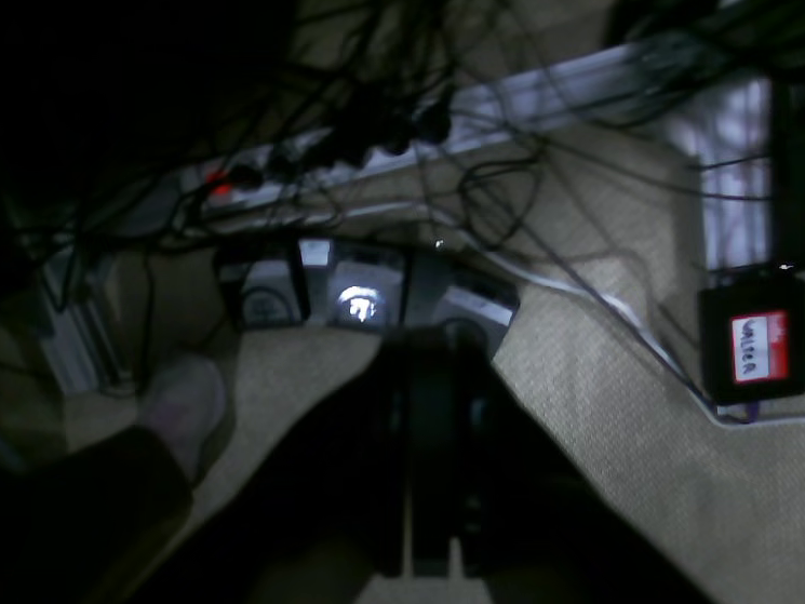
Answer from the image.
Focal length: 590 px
The red-and-white label measures 53 millimeters across.
Looking through the camera, the red-and-white label is about 601 millimeters away.
